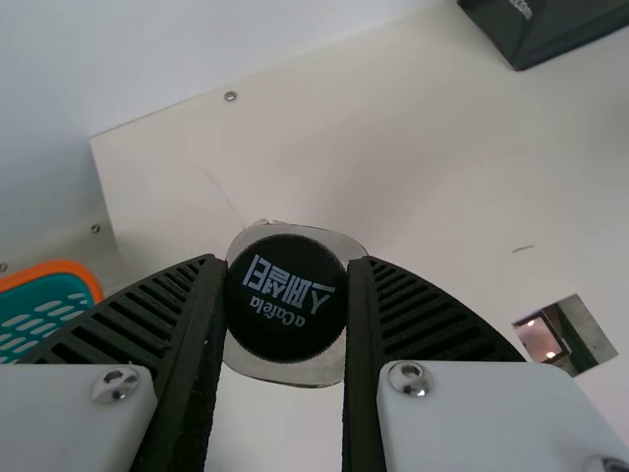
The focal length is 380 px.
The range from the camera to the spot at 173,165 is 42.1 centimeters.
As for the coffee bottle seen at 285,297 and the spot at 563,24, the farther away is the spot at 563,24.
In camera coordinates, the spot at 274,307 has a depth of 11.3 centimeters.
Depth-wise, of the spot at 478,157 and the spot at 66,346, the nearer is the spot at 66,346.
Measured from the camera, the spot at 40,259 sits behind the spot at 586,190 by 15.7 centimeters.
